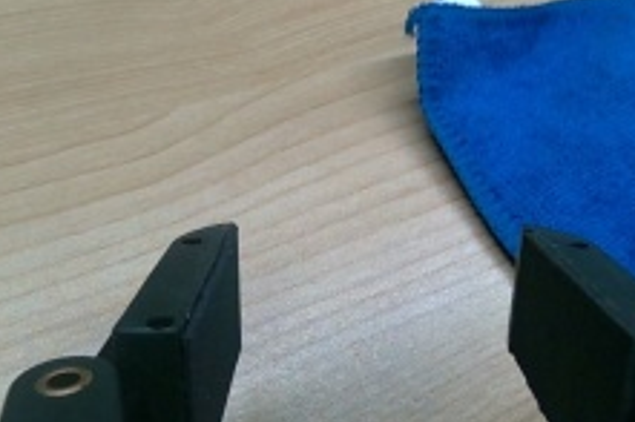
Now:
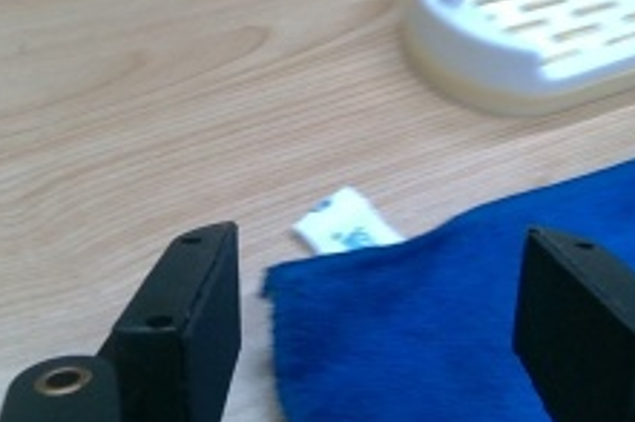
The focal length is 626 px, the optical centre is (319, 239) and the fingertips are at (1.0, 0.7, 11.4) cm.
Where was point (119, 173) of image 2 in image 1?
out of view
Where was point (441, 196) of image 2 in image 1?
out of view
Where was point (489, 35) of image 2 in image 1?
out of view
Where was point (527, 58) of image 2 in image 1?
out of view
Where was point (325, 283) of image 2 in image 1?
[456, 25]
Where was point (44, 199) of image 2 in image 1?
out of view
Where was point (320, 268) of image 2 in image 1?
[452, 15]
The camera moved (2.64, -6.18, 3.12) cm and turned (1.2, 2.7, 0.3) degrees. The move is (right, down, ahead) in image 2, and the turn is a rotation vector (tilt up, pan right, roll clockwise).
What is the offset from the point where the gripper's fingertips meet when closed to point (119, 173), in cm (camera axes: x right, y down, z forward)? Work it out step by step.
In image 1: out of view, so can't triangulate
Estimated depth ≈ 17.2 cm
Right of the camera = (x - centre x) × depth / focal length = (119 - 319) × 17.2 / 626 = -5.5 cm
Down from the camera = (y - centre y) × depth / focal length = (173 - 239) × 17.2 / 626 = -1.8 cm
Offset = (right, down, depth) - fingertips = (-5.5, -1.8, 17.2) - (1.0, 0.7, 11.4) = (-6.5, -2.5, 5.8) cm
If I closed now, would that point be between the fingertips? no
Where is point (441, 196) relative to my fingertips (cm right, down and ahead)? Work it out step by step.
In image 1: out of view, so can't triangulate
Estimated depth ≈ 17.6 cm
Right of the camera = (x - centre x) × depth / focal length = (441 - 319) × 17.6 / 626 = 3.4 cm
Down from the camera = (y - centre y) × depth / focal length = (196 - 239) × 17.6 / 626 = -1.2 cm
Offset = (right, down, depth) - fingertips = (3.4, -1.2, 17.6) - (1.0, 0.7, 11.4) = (2.4, -1.9, 6.2) cm
If I closed now, would that point be between the fingertips? no
